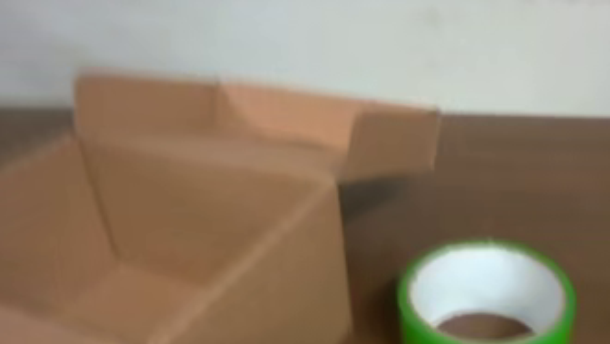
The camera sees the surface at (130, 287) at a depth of 420 millimeters.
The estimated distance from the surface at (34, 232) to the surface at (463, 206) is 293 millimeters.
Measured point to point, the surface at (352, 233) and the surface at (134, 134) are 163 millimeters apart.
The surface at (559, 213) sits 429 millimeters from the camera.
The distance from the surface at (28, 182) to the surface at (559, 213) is 356 millimeters.
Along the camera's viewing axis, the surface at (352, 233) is 443 millimeters out.
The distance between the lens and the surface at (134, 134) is 419 millimeters.
